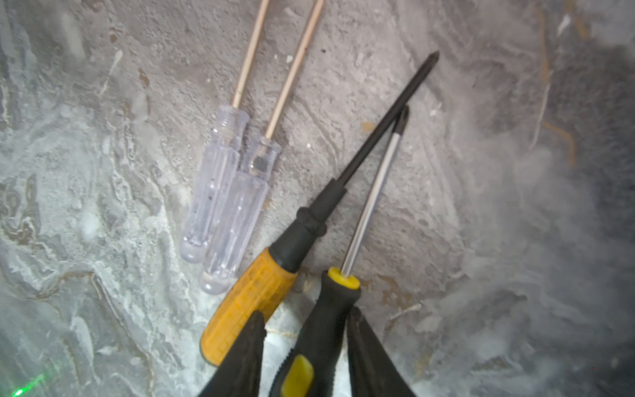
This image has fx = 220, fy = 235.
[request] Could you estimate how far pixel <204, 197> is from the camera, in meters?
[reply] 0.108 meters
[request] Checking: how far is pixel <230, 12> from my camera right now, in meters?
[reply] 0.117 meters
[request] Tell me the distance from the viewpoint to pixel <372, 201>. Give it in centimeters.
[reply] 10.1 centimeters
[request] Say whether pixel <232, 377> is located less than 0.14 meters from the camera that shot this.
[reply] yes
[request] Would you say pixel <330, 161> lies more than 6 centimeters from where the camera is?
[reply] yes
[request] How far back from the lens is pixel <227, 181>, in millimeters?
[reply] 105 millimeters
